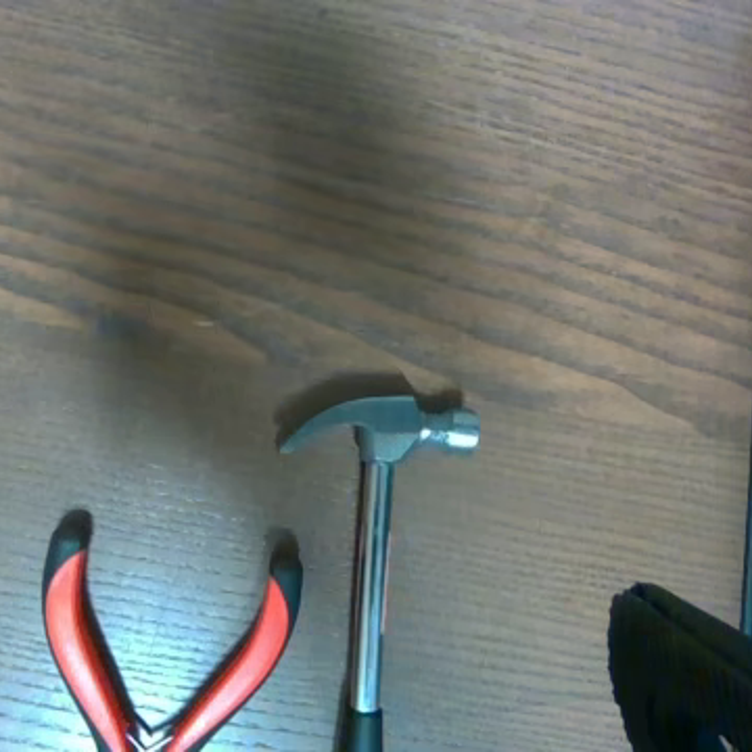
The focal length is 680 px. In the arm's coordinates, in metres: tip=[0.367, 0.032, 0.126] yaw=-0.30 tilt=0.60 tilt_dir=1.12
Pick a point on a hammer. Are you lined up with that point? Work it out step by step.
Hammer: pixel (393, 425)
Spot straight below the gripper: (237, 531)
Gap right in the image ≈ 0.051 m
Gap up in the image ≈ 0.036 m
Image right, in the arm's axes = (cos(yaw), sin(yaw)) = (cos(-0.30), sin(-0.30)) = (0.955, -0.296)
Image up, in the arm's axes = (-sin(yaw), cos(yaw)) = (0.296, 0.955)
Move = gap right × image right + gap up × image up = 0.051 × (0.955, -0.296) + 0.036 × (0.296, 0.955) = (0.059, 0.019) m
Goal = tip + move = (0.367, 0.032) + (0.059, 0.019) = (0.426, 0.051) m
Distance to move = √(0.059² + 0.019²) = 0.062 m
Lined up (within 0.02 m)? 0.062 ≥ 0.02, so no
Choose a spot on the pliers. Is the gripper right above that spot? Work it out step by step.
Pliers: pixel (78, 646)
Spot straight below the gripper: (237, 531)
Gap right in the image ≈ -0.049 m
Gap up in the image ≈ -0.035 m
Image right, in the arm's axes = (cos(yaw), sin(yaw)) = (cos(-0.30), sin(-0.30)) = (0.955, -0.296)
Image up, in the arm's axes = (-sin(yaw), cos(yaw)) = (0.296, 0.955)
Move = gap right × image right + gap up × image up = -0.049 × (0.955, -0.296) + (-0.035) × (0.296, 0.955) = (-0.057, -0.019) m
Goal = tip + move = (0.367, 0.032) + (-0.057, -0.019) = (0.310, 0.013) m
Distance to move = √((-0.057)² + (-0.019)²) = 0.060 m
Lined up (within 0.02 m)? 0.060 ≥ 0.02, so no
